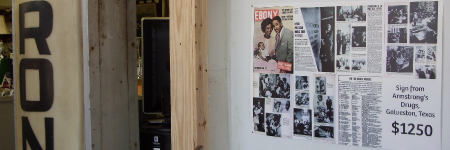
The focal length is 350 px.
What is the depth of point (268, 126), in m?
1.01
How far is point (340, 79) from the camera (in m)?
0.94
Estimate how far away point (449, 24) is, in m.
0.85
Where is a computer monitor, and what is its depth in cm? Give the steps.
Pixel: (156, 66)
Endpoints: (154, 17), (157, 113)
Size in pixels = √((157 − 154)² + (113 − 17)²) = 96 px
Actual size ≈ 32.0 cm
Depth = focal length × actual size ÷ size in pixels = 350 × 32.0 ÷ 96 = 116.7 cm
